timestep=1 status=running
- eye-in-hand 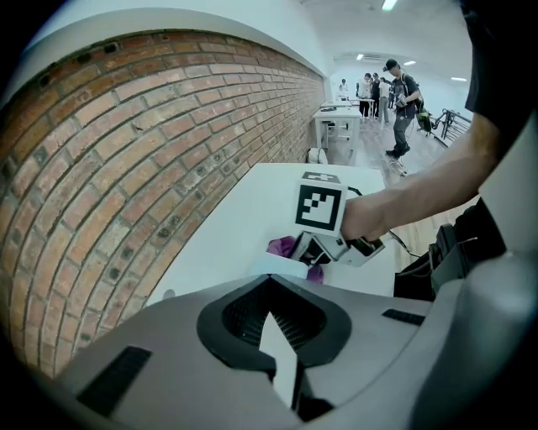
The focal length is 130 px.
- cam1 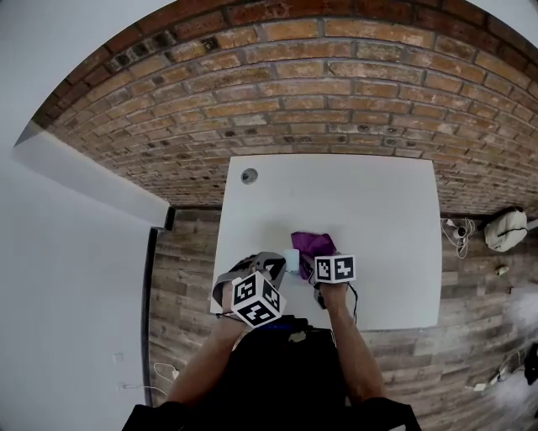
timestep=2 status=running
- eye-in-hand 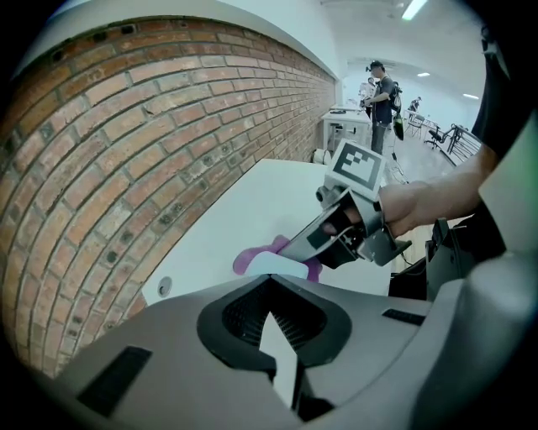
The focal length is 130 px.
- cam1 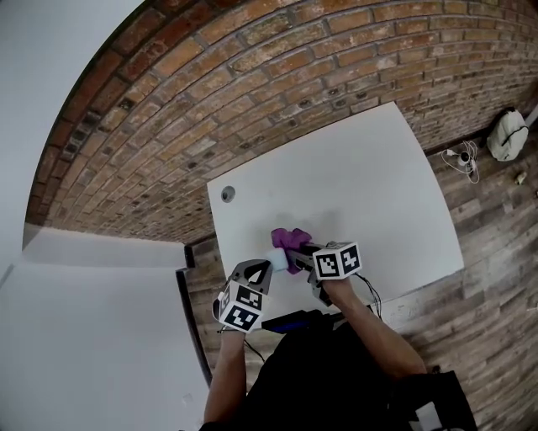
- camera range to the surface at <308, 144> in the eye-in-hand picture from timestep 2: 1318 mm
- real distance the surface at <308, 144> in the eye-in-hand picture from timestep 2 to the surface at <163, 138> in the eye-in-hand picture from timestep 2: 1424 mm
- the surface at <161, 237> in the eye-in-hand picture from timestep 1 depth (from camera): 338 mm
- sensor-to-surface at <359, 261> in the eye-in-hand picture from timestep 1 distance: 165 mm
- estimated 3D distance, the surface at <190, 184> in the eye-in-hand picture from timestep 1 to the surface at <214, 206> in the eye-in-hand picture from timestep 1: 139 mm
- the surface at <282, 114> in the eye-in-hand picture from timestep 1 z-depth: 856 mm
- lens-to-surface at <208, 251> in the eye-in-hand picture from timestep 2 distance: 354 mm
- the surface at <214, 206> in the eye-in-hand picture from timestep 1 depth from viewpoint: 511 mm
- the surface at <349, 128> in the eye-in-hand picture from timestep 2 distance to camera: 2886 mm
